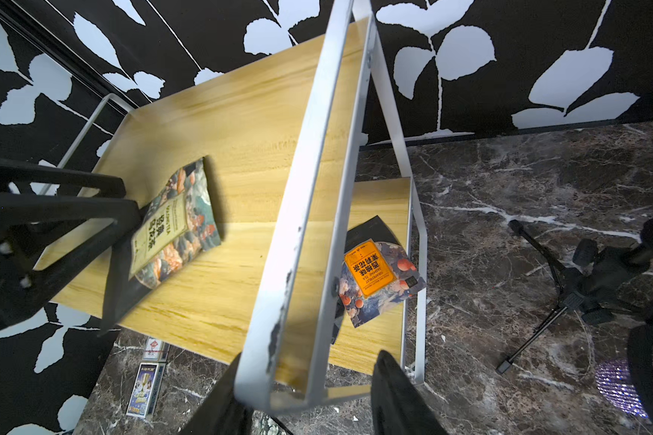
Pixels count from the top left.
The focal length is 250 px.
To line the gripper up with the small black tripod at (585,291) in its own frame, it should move 26.9 cm to the right and 8.5 cm down.
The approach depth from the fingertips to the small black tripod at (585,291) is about 13.1 cm.
